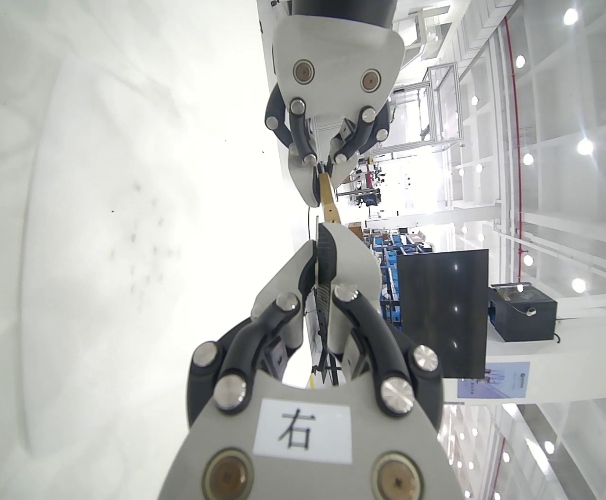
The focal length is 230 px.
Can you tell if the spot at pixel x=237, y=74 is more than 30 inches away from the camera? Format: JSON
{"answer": false}
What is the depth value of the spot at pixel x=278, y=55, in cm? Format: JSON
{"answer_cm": 15.4}
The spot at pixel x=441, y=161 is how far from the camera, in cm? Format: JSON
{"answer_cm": 685.0}
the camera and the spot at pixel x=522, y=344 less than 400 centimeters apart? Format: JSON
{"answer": true}
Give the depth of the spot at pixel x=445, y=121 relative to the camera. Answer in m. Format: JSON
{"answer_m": 2.898}
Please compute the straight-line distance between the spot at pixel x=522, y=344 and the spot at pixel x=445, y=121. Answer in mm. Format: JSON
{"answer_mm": 3021}
